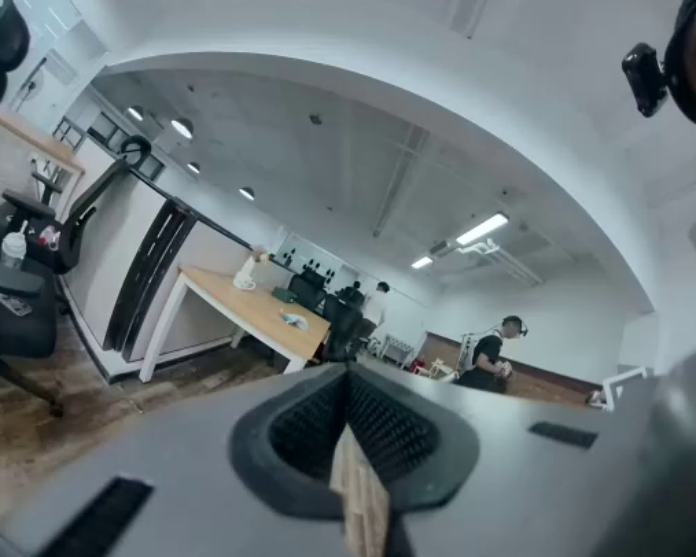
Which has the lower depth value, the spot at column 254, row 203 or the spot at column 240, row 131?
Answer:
the spot at column 240, row 131
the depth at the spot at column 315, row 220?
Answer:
20.4 ft
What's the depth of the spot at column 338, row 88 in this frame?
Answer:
3.3 ft
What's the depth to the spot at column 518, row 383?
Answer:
7.8 ft
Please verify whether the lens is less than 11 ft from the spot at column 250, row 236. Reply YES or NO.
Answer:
NO
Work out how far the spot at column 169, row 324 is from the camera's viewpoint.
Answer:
2.8 ft
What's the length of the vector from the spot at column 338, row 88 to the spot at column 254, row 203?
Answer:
20.4 ft
